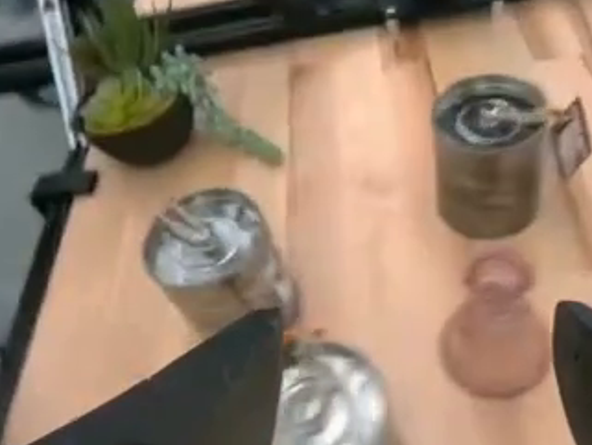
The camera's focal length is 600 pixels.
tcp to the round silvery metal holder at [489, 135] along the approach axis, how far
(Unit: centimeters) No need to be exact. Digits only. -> 28
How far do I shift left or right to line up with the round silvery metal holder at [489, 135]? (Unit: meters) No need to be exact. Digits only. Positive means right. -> 0.07
